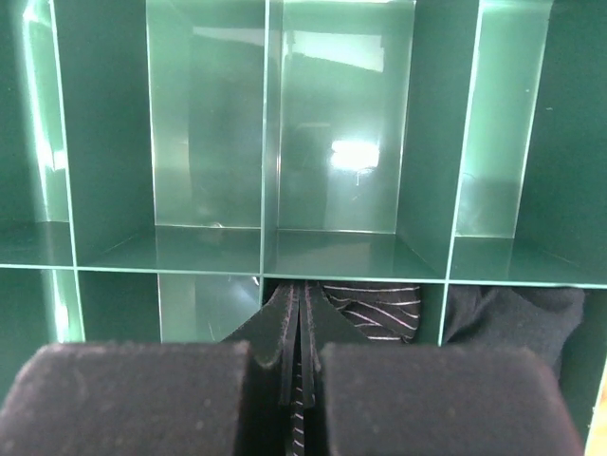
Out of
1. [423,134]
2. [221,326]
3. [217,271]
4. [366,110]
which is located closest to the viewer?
[217,271]

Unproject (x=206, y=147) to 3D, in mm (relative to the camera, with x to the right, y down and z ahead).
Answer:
(-45, -39, 172)

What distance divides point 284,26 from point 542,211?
0.454ft

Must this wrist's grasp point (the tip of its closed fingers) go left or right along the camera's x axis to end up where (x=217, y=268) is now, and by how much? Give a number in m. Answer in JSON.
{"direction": "left", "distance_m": 0.027}

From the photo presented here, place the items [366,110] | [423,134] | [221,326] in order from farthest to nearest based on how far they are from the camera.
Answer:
[221,326], [366,110], [423,134]

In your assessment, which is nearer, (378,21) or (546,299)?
(546,299)

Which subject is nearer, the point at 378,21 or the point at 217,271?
the point at 217,271

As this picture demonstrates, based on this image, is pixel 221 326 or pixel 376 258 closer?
pixel 376 258

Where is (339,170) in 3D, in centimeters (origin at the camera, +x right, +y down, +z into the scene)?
(1.6, -2.9, 17.5)

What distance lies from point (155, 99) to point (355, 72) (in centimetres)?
9.1

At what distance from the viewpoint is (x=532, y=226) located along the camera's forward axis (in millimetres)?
167

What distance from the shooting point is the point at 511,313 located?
121 millimetres

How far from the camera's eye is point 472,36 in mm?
105

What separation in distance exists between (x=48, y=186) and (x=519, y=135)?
222 mm

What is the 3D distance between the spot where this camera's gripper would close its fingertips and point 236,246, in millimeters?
29

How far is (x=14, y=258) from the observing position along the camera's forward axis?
121 mm

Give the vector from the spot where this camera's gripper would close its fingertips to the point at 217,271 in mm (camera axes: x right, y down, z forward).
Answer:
(-26, -7, -31)

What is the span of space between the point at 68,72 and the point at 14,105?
0.241 feet

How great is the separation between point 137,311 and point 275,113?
0.340ft

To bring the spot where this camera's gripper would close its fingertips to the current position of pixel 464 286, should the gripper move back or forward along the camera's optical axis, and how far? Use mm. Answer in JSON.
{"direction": "back", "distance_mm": 26}

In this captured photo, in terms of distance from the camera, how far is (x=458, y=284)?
12.3 centimetres

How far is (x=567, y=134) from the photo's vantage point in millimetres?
148

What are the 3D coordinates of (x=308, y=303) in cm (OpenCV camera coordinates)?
(0.1, 2.0, 10.6)

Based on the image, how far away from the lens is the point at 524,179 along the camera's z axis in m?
0.175

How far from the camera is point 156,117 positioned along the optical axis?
0.555 ft

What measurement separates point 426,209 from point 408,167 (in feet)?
0.103

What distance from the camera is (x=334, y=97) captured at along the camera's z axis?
0.550ft
